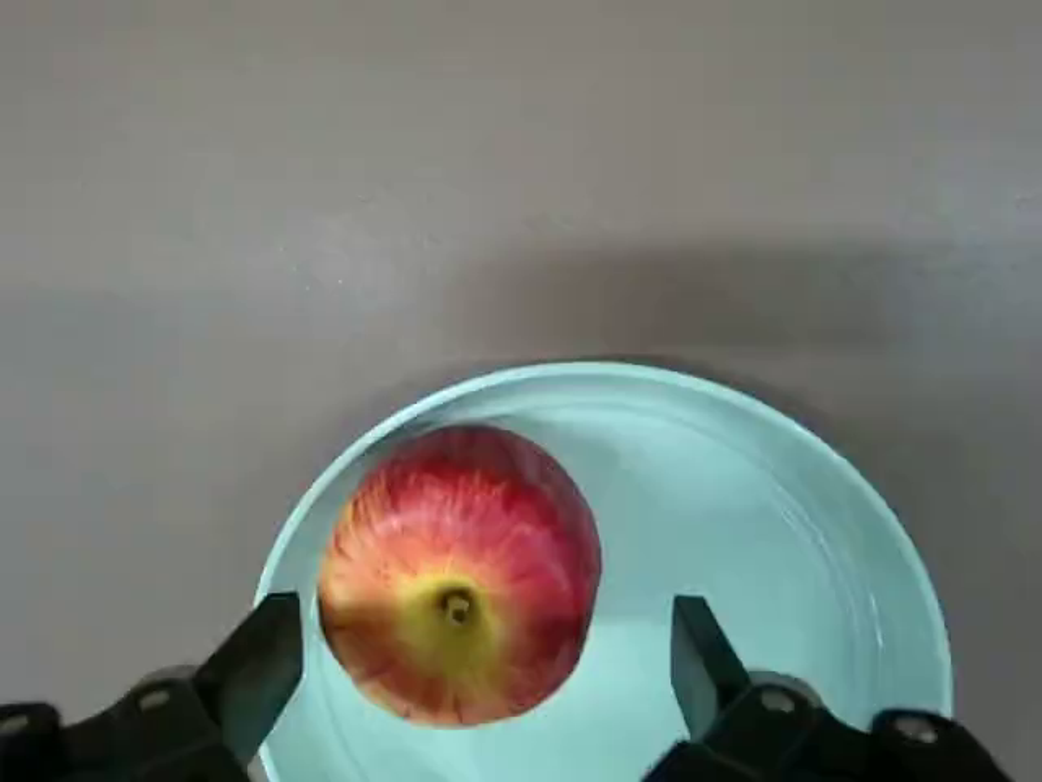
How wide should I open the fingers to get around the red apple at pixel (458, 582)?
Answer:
6.3cm.
